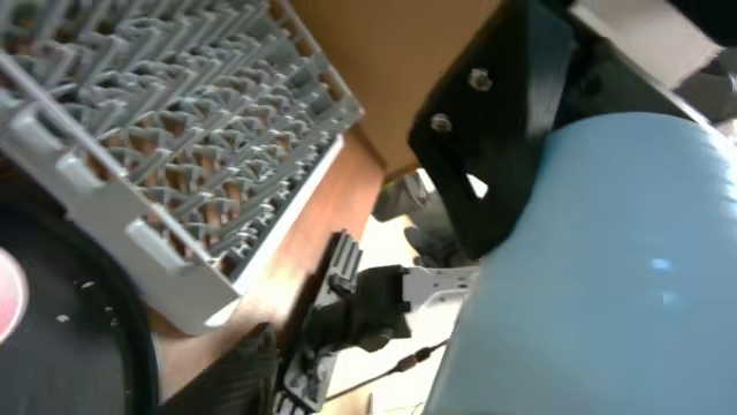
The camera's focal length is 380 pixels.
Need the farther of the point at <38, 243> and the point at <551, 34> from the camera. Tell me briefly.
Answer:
The point at <38, 243>, by depth.
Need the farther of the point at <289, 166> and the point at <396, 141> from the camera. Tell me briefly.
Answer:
The point at <396, 141>, by depth.
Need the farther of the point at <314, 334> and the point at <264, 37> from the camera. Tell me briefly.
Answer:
The point at <264, 37>, by depth.
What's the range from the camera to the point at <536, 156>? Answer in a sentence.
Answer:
Its depth is about 102 millimeters.
